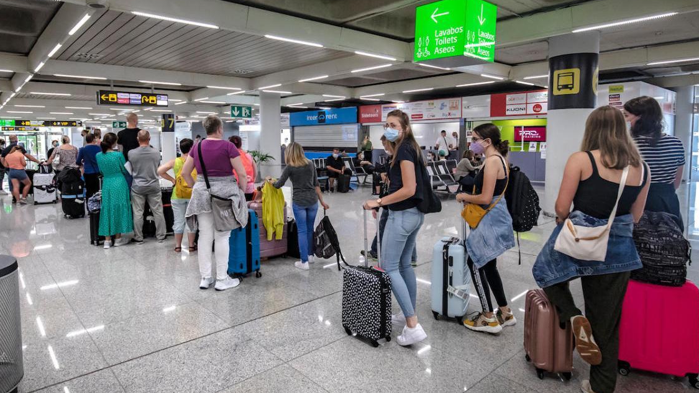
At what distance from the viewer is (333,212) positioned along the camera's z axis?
32.0 ft

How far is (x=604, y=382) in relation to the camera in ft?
7.94

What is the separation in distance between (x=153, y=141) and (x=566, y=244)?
1955 inches

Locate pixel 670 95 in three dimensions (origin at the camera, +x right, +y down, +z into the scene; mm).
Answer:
(10961, -3432, 15601)

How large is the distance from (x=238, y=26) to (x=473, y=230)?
5.83 meters

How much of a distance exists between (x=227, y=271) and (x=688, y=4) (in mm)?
7181

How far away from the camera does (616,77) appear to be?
48.3 feet

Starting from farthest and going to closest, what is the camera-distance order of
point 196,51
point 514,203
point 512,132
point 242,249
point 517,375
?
point 512,132, point 196,51, point 242,249, point 514,203, point 517,375

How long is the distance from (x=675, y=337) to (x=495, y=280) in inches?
44.8

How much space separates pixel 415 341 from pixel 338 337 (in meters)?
0.57

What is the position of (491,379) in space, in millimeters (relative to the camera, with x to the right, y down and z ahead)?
(863, 1114, 2771)

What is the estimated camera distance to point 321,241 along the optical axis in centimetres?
482

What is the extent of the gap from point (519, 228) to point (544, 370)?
1.09m

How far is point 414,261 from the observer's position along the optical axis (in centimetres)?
488

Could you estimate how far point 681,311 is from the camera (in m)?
2.61

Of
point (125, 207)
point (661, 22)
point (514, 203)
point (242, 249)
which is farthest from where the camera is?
point (661, 22)

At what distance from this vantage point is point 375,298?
3147mm

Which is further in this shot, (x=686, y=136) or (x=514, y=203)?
(x=686, y=136)

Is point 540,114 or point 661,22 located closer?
point 661,22

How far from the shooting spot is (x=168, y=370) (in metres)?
2.88

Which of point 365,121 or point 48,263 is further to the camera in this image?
point 365,121

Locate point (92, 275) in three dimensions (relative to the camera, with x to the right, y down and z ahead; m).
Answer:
(-2.83, 0.87, 5.01)

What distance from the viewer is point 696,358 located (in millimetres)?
2621
